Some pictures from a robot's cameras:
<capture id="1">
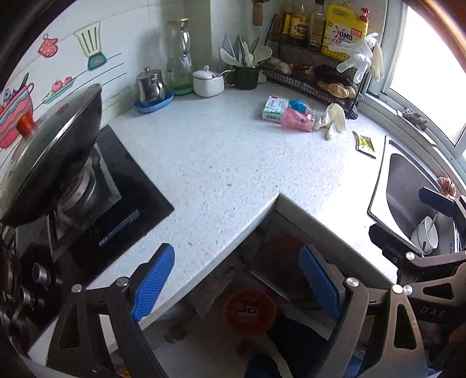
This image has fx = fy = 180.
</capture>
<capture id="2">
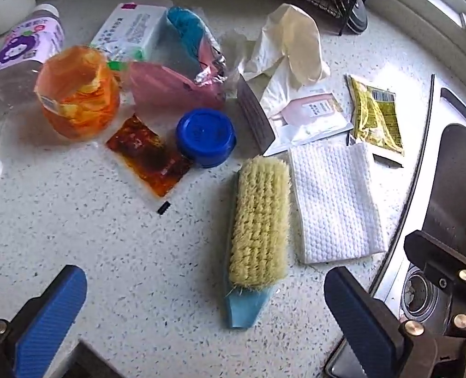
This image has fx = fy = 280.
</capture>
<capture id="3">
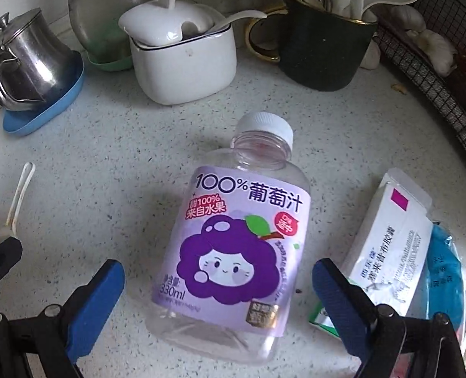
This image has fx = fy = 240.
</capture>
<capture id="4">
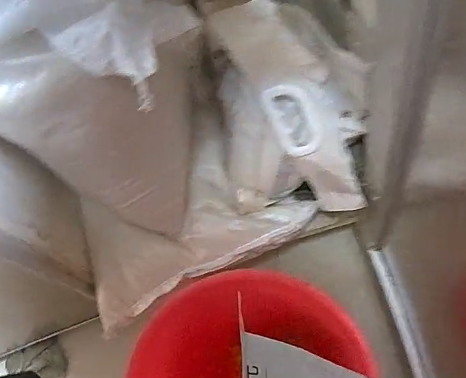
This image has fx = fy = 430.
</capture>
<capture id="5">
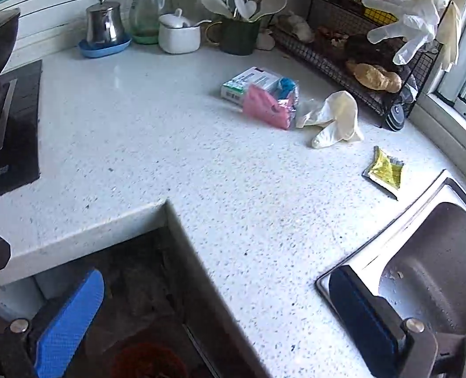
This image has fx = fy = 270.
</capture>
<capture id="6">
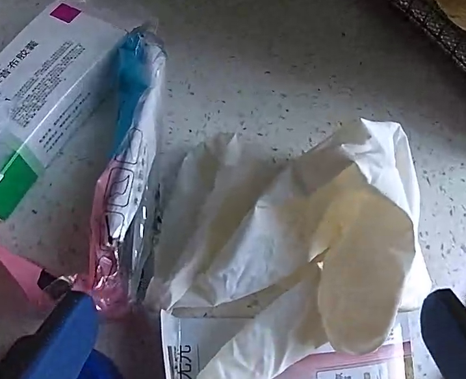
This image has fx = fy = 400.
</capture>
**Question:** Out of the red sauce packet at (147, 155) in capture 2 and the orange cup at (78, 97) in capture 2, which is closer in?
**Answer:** The orange cup

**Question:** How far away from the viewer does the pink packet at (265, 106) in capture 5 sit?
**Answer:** 37.5 cm

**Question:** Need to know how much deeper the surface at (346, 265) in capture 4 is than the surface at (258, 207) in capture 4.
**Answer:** 7.4 cm

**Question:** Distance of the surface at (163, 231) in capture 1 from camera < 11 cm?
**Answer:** No

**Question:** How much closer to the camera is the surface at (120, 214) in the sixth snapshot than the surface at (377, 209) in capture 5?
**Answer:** 18.9 cm

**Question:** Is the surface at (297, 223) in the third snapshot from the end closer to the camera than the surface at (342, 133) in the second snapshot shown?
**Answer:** No

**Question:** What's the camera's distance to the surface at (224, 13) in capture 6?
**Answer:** 22.5 cm

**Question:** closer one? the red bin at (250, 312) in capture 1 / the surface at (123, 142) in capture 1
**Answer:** The surface at (123, 142) in capture 1

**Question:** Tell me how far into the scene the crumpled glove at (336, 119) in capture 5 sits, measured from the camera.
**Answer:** 38.4 cm

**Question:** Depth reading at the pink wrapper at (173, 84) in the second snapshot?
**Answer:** 19.8 cm

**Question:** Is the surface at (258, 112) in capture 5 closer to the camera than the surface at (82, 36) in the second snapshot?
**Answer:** No

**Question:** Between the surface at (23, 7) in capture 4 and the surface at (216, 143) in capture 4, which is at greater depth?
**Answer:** The surface at (216, 143) in capture 4

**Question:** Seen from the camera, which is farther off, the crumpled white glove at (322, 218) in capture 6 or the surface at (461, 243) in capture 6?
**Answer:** The surface at (461, 243) in capture 6

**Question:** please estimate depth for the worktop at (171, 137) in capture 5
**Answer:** 34.8 cm

